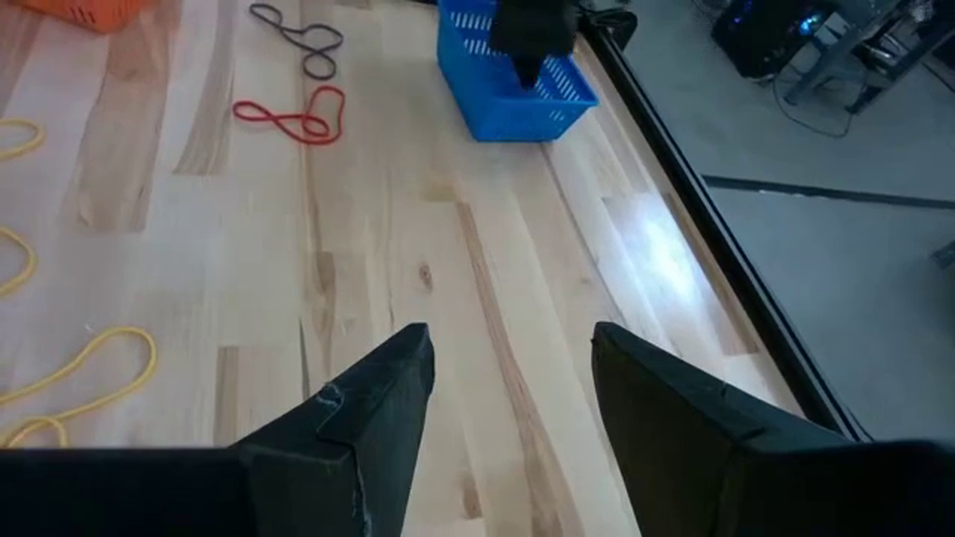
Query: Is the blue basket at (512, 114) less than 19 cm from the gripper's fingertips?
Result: No
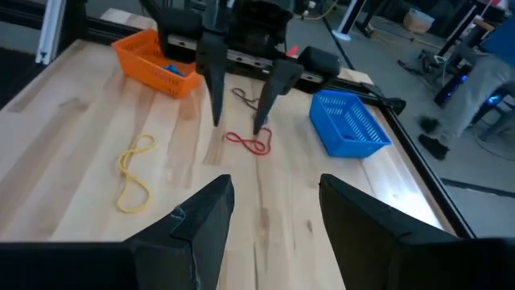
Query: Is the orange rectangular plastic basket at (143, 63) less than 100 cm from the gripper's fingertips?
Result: Yes
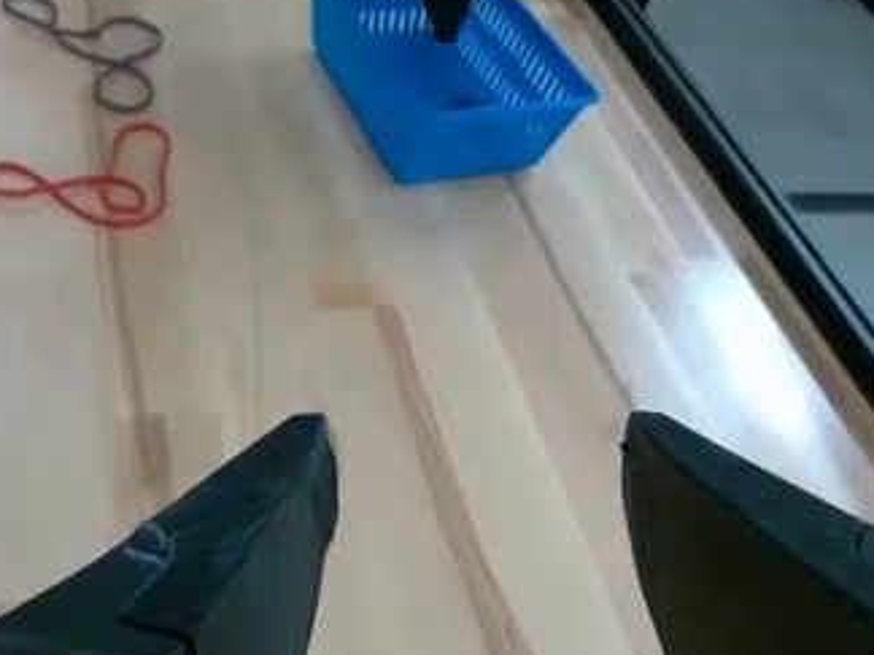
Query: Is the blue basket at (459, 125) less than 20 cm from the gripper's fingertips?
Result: No
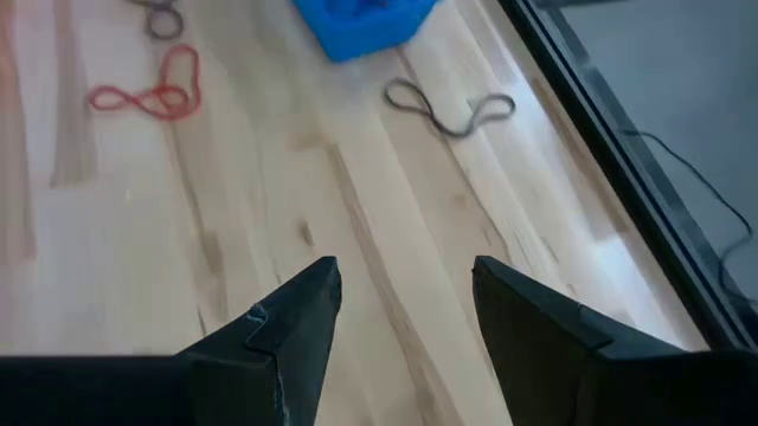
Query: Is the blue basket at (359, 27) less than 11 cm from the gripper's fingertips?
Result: No
